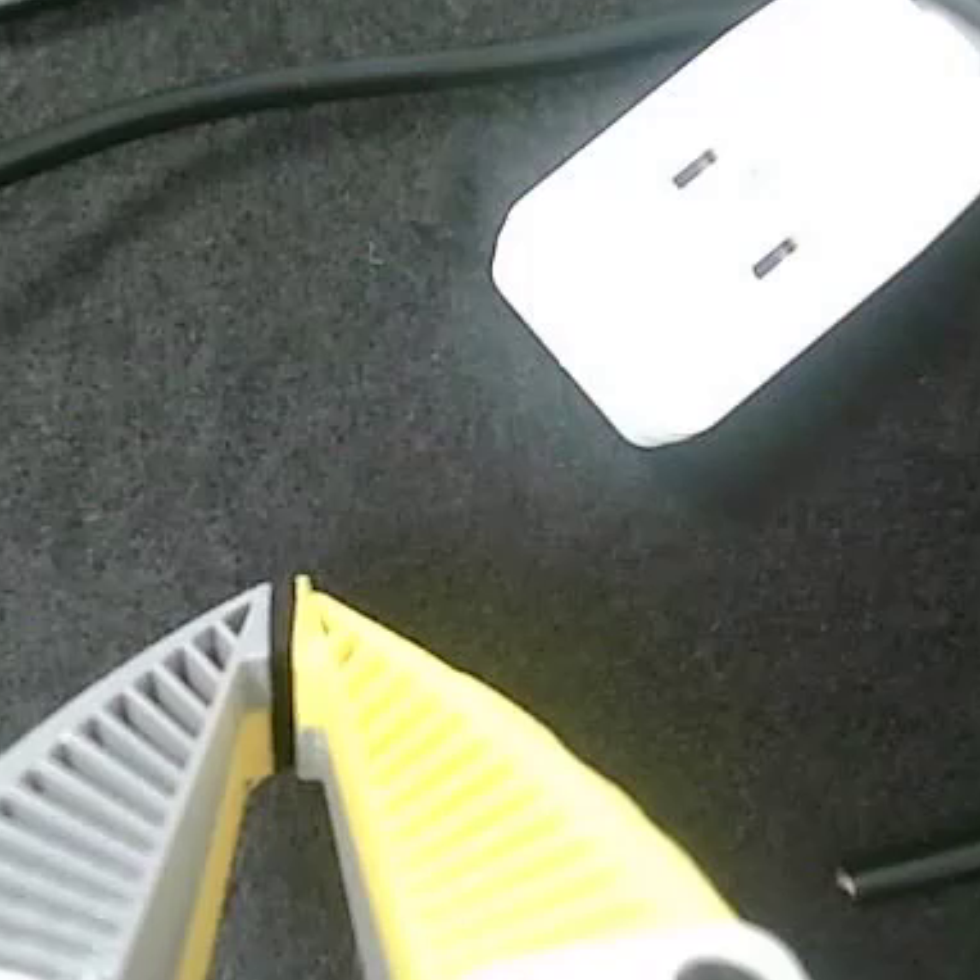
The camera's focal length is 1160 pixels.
(1) Teleop here, how wide is the white socket so I can set the jaws?
Solution: Approximately 2.9 centimeters
(2) Next: overall length of the white socket.
Solution: Approximately 5.5 centimeters
(3) The white socket is how far from the camera?
Solution: Approximately 11.6 centimeters
